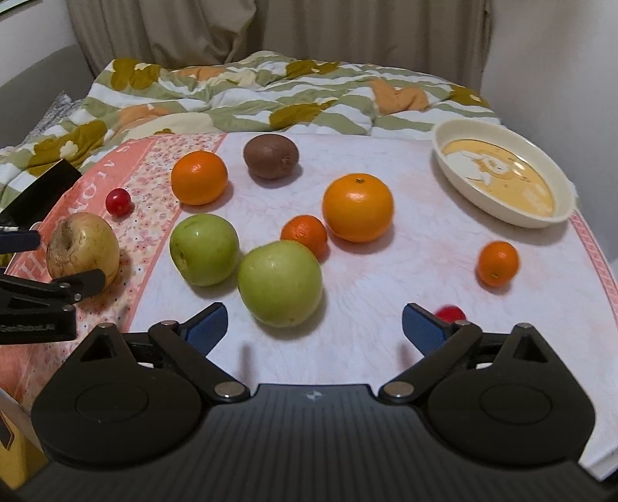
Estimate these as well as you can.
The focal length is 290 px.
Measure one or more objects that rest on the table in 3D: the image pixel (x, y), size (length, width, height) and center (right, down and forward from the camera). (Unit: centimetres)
- green apple: [280, 282], [5.0, 4.3, 4.7], [-1.7, 2.7, 18.2] cm
- orange fruit: [498, 263], [3.3, 2.6, 3.3], [14.9, 1.5, 19.6] cm
- orange fruit: [357, 208], [5.2, 4.1, 4.6], [3.8, -2.7, 22.3] cm

